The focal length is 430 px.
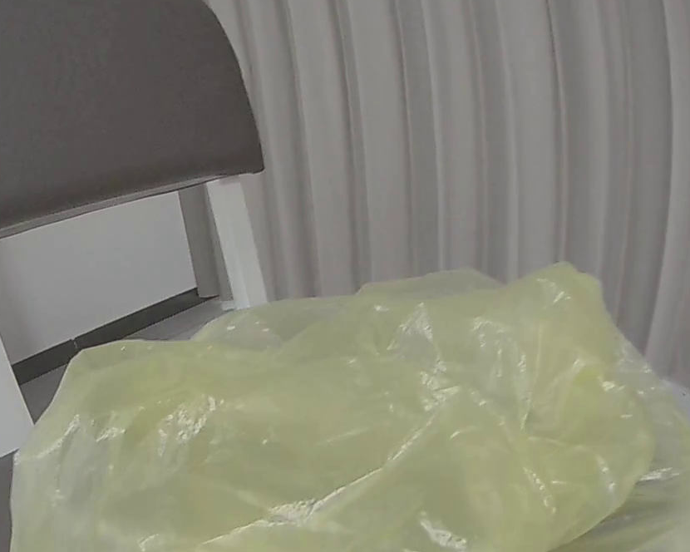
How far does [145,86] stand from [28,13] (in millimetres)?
111

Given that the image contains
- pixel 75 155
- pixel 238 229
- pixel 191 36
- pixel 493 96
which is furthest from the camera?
pixel 493 96

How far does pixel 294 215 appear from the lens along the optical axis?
1645mm

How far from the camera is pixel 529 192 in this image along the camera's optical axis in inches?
47.32

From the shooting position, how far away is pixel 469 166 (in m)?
1.304

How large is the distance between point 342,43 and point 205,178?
48.14 inches

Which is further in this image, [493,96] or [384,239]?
[384,239]

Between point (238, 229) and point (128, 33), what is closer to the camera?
point (128, 33)

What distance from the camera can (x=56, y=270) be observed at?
1.472m

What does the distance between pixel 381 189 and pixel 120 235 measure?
109.7cm

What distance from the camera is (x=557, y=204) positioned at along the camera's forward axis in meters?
1.211

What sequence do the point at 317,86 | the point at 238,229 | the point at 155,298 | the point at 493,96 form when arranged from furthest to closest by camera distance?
1. the point at 155,298
2. the point at 317,86
3. the point at 493,96
4. the point at 238,229

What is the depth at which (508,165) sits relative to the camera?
1.205m

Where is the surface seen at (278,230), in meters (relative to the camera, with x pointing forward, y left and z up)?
(1.675, 0.249, 0.178)

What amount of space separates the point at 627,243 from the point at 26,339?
2046mm

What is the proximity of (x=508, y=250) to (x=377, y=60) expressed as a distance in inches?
27.38

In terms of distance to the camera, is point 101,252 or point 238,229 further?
point 101,252

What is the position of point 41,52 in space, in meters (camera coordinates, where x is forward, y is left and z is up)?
(0.267, 0.214, 0.185)

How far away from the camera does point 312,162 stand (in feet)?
4.997

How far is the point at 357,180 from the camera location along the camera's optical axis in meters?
1.509

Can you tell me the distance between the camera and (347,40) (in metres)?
1.375

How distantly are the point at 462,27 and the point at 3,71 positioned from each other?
49.61 inches

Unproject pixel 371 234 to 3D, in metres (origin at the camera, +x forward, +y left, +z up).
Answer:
(1.489, -0.089, 0.138)
